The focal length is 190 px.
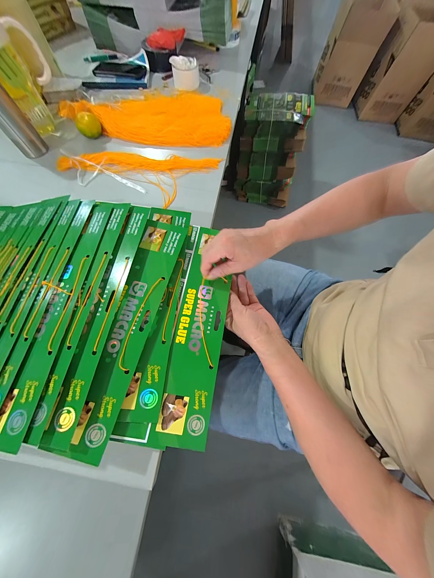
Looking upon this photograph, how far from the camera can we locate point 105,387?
26.5 cm

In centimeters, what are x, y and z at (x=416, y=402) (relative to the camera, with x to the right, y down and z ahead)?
(19.9, 11.4, 19.2)

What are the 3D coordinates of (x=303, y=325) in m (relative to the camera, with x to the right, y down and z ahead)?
(0.179, 0.076, 0.398)

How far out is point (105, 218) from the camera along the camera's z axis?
342mm

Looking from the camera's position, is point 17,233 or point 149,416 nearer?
point 149,416

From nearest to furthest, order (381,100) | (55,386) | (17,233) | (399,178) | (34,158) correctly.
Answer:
1. (55,386)
2. (399,178)
3. (17,233)
4. (34,158)
5. (381,100)

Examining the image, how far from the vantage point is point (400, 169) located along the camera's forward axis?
0.958ft

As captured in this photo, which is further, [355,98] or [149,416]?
[355,98]

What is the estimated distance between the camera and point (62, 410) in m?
0.239

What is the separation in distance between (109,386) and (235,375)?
0.262 metres

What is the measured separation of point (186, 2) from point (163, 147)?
52.5 cm

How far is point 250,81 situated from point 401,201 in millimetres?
1456

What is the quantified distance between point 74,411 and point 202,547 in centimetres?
103.8

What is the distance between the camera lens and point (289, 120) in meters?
0.999

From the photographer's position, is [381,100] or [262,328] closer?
[262,328]

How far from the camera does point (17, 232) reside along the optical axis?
14.14 inches

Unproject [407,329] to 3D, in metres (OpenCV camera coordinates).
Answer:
(0.202, 0.043, 0.204)

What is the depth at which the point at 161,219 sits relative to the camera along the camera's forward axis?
378mm

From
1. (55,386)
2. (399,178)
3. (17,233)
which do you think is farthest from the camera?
(17,233)

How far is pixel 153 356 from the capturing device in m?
0.295

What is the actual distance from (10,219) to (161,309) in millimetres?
375

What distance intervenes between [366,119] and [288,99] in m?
1.243

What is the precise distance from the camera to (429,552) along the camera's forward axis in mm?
155
